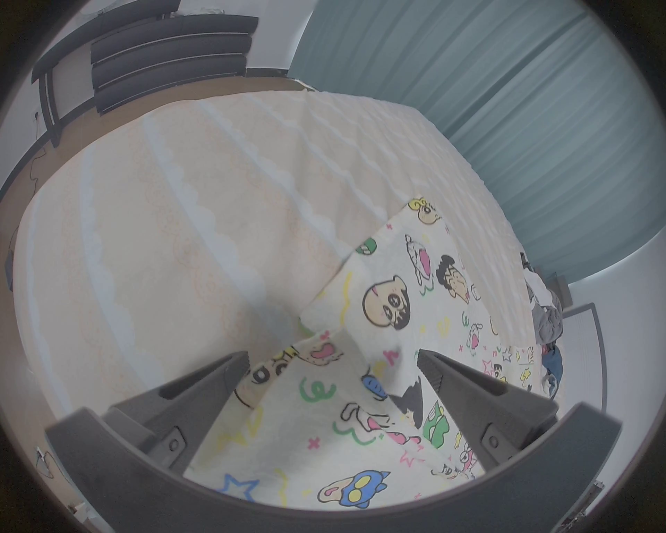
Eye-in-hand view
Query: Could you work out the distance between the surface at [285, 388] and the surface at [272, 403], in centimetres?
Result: 1.0 cm
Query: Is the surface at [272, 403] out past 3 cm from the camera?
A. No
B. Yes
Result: B
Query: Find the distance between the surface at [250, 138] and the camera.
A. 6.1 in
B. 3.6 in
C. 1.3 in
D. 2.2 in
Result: A
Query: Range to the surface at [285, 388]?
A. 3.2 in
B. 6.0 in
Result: A
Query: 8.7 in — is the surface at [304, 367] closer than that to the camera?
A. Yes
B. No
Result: A
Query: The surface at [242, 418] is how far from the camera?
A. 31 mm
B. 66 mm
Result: B
